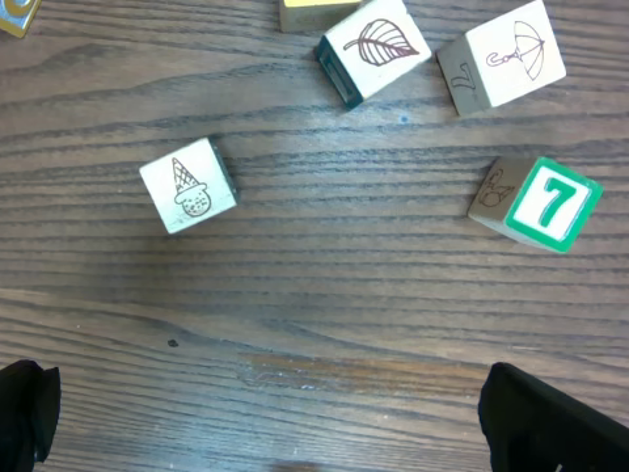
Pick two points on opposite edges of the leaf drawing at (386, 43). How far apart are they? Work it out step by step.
True span ≈ 1.7 cm
Endpoints: (366, 62), (401, 31)
Span in the image = √((401 − 366)² + (62 − 31)²) = 47 px
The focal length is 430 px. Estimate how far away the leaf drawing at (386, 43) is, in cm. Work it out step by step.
Distance = focal length × true span ÷ span in the image = 430 × 1.7 ÷ 47 = 15.6 cm
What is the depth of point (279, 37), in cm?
18.9
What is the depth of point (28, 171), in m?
0.200
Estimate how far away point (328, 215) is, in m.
0.199
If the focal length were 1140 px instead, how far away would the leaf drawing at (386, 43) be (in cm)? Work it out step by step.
Distance = focal length × true span ÷ span in the image = 1140 × 1.7 ÷ 47 = 41.2 cm
